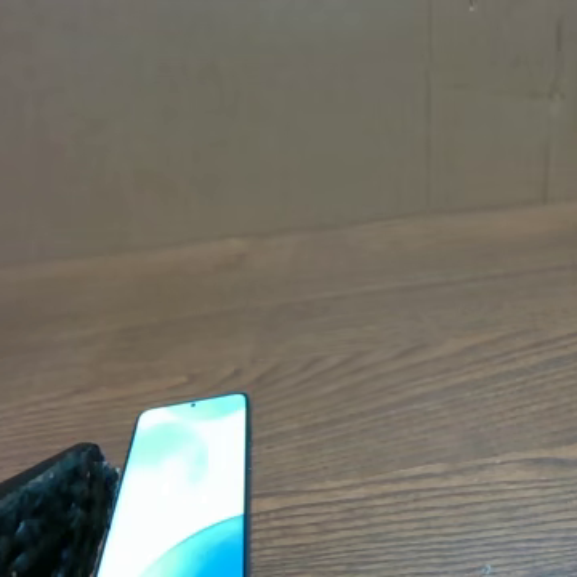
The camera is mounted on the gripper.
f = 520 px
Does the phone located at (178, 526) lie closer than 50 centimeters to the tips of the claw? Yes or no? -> Yes.
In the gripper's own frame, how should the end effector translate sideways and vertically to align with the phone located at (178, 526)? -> Left 9.8 centimeters, down 16.4 centimeters.
